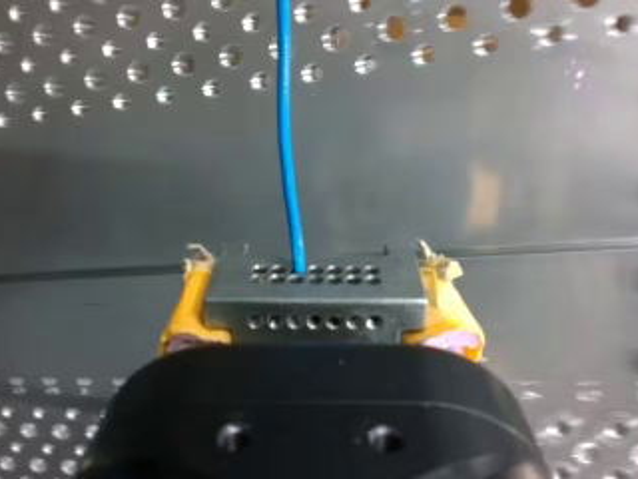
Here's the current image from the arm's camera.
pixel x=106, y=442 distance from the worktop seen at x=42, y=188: 24 cm.
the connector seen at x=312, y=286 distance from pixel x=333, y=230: 14 cm.
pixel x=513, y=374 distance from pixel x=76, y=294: 21 cm.
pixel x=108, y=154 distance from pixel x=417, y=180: 14 cm.
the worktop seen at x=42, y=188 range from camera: 29 cm.
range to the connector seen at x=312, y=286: 12 cm.
